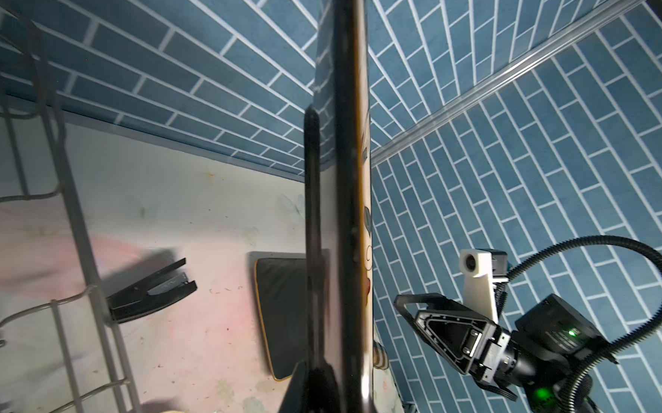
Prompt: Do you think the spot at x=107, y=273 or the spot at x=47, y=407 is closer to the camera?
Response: the spot at x=47, y=407

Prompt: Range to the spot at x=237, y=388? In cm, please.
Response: approximately 35.9 centimeters

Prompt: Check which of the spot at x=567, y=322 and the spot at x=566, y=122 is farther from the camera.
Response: the spot at x=566, y=122

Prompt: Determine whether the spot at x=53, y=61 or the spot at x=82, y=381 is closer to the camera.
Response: the spot at x=82, y=381

